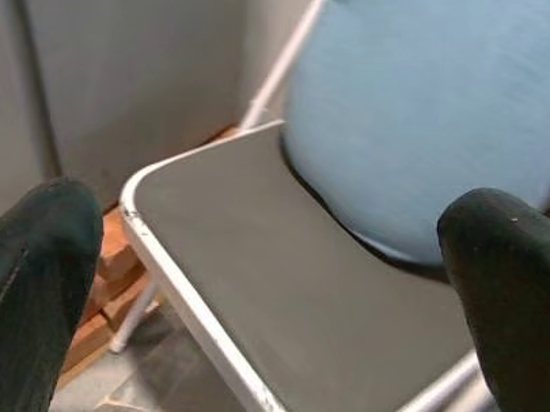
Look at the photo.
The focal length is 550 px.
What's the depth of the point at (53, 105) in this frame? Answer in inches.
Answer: 25.1 in
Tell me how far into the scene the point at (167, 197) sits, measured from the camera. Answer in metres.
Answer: 0.587 m
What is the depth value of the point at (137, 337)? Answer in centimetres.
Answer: 91.2 cm
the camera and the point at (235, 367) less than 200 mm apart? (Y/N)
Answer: N
